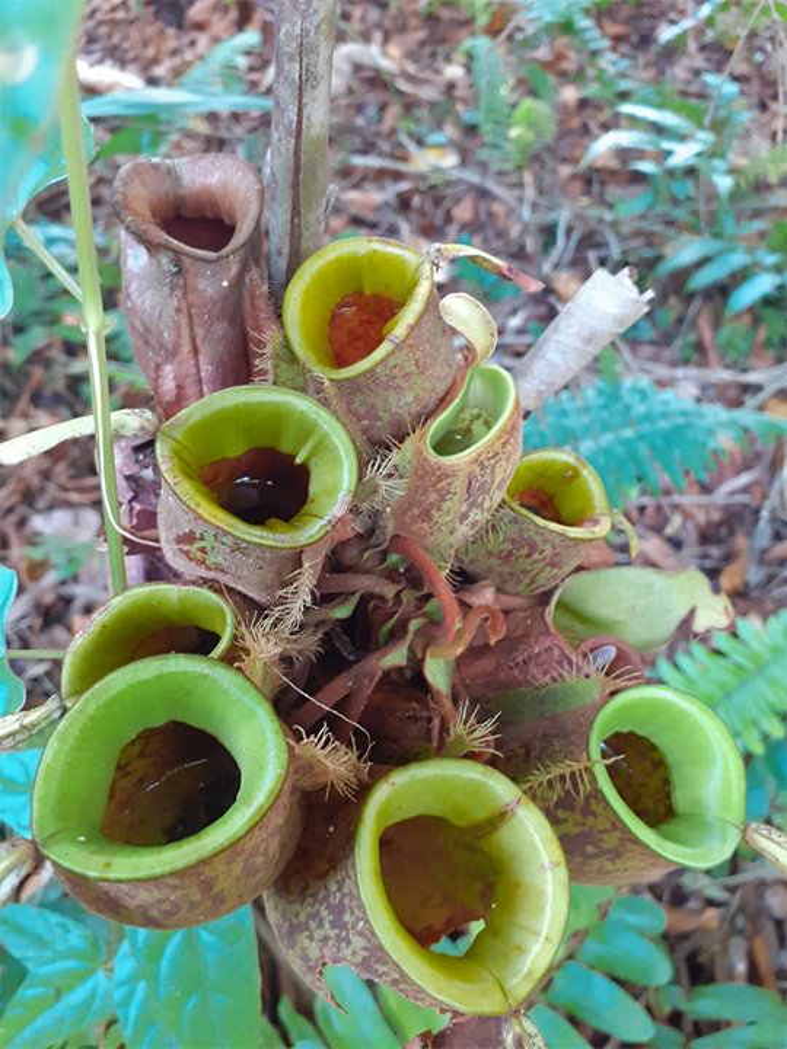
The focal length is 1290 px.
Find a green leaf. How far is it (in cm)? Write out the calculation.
Position in the image: (637, 605)
Edges: (550, 606), (730, 605)
Size in pixels = sqrt((730 - 550)^2 + (606 - 605)^2) = 180 px
True size ≈ 5.6 cm
Distance = focal length * true size / size in pixels = 1290 * 5.6 / 180 = 40.1 cm
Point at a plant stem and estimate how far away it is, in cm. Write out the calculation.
Position in the image: (91, 316)
Edges: (69, 67), (117, 592)
Size in pixels = sqrt((117 - 69)^2 + (592 - 67)^2) = 527 px
True size ≈ 11.4 cm
Distance = focal length * true size / size in pixels = 1290 * 11.4 / 527 = 27.9 cm
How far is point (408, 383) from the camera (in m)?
0.320
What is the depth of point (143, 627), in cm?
31.0
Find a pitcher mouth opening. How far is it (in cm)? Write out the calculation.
Position in the image: (461, 882)
Edges: (411, 765), (513, 1004)
Size in pixels = sqrt((513 - 411)^2 + (1004 - 765)^2) = 260 px
True size ≈ 6.1 cm
Distance = focal length * true size / size in pixels = 1290 * 6.1 / 260 = 30.3 cm
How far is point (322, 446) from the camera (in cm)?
30.0
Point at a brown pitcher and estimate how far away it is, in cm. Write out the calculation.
Position in the image: (193, 273)
Edges: (187, 159), (198, 398)
Size in pixels = sqrt((198 - 187)^2 + (398 - 159)^2) = 239 px
True size ≈ 6.0 cm
Distance = focal length * true size / size in pixels = 1290 * 6.0 / 239 = 32.4 cm
